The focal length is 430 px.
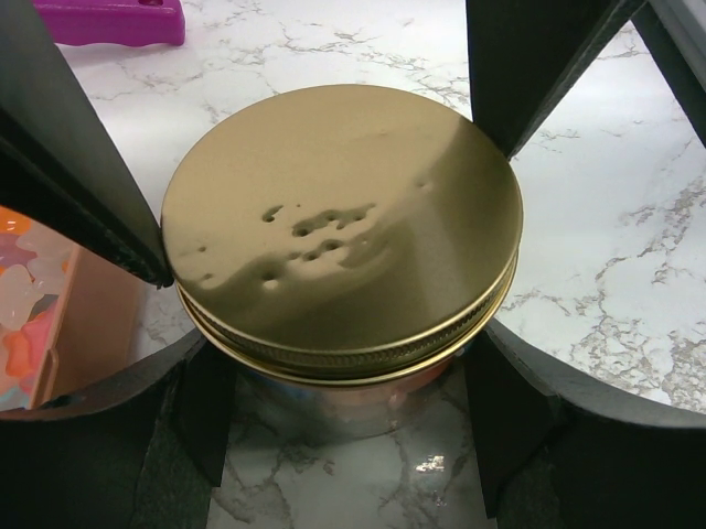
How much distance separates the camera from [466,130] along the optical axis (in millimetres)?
108

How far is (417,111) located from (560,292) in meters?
0.09

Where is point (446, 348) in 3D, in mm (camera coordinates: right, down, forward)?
(18, 17, 88)

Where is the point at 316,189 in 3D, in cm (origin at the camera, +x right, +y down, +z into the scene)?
(-1.0, -1.8, 9.9)

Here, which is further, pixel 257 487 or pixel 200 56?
pixel 200 56

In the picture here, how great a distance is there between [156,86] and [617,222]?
23.4 cm

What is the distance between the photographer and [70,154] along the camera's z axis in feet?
0.20

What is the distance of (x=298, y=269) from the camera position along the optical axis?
88mm

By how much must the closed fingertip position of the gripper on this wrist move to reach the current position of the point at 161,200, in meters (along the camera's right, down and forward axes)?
(-0.084, -0.047, 0.037)

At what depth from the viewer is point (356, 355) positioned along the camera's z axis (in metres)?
0.08

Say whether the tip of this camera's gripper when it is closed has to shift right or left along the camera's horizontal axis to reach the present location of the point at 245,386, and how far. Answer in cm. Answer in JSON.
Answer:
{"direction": "left", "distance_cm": 3.6}

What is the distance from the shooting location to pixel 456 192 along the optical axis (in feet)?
0.32

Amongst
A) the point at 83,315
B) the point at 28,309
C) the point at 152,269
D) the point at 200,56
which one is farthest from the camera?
the point at 200,56

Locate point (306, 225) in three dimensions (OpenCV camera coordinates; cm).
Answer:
(-1.1, -0.9, 9.4)

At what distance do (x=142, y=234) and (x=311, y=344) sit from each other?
3.9 centimetres

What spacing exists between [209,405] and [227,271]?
0.04 m

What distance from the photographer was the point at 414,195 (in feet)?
0.32

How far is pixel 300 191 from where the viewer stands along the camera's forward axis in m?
0.10

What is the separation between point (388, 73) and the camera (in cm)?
23.2

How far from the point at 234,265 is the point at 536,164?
0.16 meters

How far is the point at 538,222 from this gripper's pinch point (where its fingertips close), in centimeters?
8.9

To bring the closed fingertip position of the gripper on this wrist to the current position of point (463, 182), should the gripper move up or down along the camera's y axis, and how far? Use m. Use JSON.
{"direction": "up", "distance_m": 0.038}

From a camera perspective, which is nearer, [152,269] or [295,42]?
[152,269]

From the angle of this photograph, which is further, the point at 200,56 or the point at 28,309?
the point at 200,56

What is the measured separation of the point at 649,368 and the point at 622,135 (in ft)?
0.39

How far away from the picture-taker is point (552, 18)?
8.3 centimetres

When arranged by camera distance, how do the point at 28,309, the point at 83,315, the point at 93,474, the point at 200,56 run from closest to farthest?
the point at 93,474, the point at 83,315, the point at 28,309, the point at 200,56
